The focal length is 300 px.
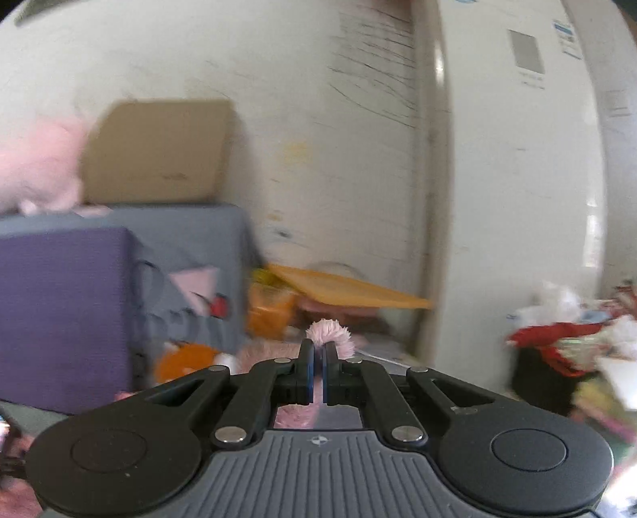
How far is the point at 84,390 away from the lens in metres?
0.419

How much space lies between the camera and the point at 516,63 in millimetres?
477

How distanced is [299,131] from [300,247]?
0.325 m

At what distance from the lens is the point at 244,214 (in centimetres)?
65.5

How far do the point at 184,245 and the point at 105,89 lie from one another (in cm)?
57.6

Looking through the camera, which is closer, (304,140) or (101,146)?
(101,146)

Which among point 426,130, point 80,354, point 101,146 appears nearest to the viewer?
point 80,354

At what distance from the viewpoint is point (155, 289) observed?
54.9 centimetres

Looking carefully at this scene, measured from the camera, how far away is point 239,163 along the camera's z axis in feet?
2.428

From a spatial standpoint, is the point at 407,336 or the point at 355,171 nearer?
the point at 407,336

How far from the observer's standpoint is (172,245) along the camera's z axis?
1.866 feet

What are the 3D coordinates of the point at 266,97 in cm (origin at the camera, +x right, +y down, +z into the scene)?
(-14.3, -44.9, 73.4)

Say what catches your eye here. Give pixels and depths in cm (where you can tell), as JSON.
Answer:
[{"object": "pink sweater", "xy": [328, 332]}, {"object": "orange lid", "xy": [352, 290]}, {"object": "cardboard box", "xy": [159, 153], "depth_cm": 58.4}]

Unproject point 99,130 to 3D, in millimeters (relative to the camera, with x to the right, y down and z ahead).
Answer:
(-538, -330, 542)

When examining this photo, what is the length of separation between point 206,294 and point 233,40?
725 mm

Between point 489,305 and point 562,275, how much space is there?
7.73 inches

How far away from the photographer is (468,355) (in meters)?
0.543

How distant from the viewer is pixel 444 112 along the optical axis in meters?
0.545
